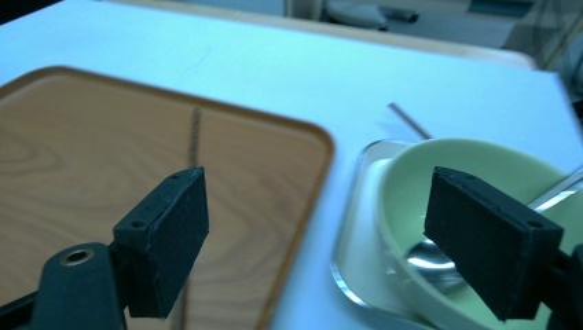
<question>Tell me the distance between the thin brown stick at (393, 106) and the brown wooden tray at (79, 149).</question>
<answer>0.318 m.</answer>
